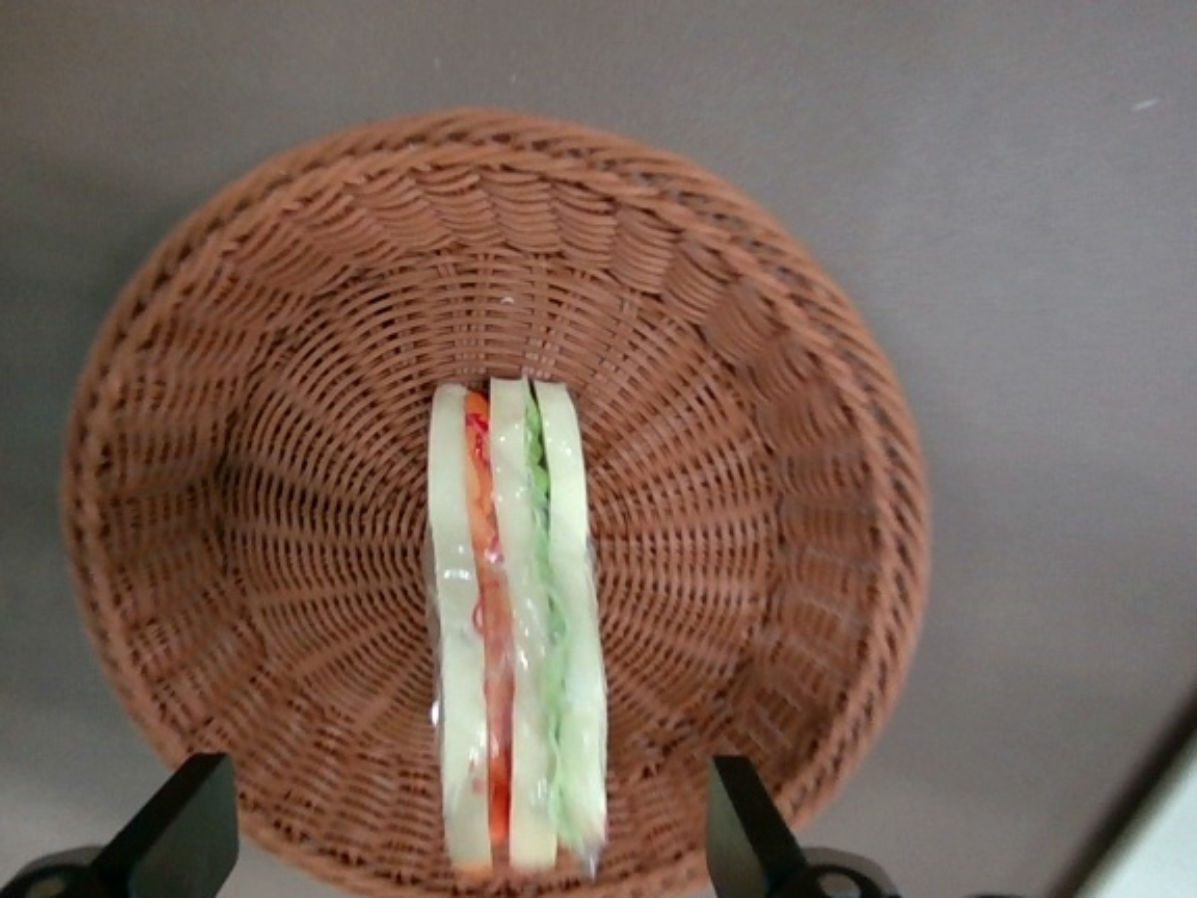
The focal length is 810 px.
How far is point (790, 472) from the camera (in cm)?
28.6
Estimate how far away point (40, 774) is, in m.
0.383
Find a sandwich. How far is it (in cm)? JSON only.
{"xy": [516, 624], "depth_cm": 23.5}
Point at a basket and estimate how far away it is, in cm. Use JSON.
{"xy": [264, 520], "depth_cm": 31.6}
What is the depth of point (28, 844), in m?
0.399
